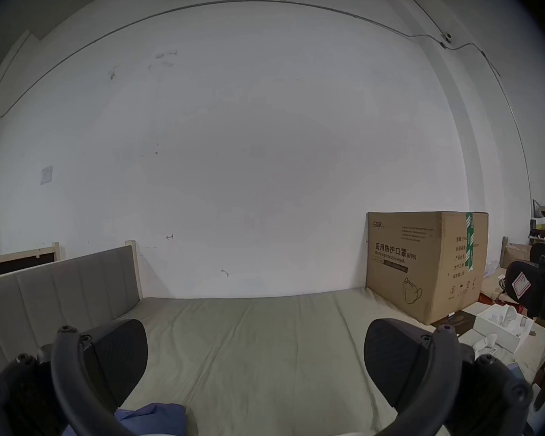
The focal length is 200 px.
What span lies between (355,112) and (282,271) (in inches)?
47.43

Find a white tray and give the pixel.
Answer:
(503, 326)

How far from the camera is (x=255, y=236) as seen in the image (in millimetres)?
1137

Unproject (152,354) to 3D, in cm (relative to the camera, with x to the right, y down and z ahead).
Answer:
(-42.3, 49.3, 49.6)

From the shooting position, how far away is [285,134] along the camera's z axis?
115.6cm

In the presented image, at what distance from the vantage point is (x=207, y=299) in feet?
3.509

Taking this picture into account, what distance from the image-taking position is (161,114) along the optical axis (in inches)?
42.19

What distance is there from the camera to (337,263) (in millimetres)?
1192

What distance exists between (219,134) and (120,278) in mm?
1040

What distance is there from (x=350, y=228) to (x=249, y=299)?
0.771 m

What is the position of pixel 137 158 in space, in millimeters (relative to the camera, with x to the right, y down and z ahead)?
(-884, -416, 1055)

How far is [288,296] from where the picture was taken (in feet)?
3.726

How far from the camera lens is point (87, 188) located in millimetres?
1004

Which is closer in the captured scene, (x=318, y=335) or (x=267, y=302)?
(x=318, y=335)

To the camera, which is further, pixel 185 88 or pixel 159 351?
pixel 185 88

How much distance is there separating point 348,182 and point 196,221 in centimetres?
97.2

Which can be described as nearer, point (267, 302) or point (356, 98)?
point (267, 302)

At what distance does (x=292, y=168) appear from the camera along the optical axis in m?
1.160

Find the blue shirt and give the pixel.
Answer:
[153,420]
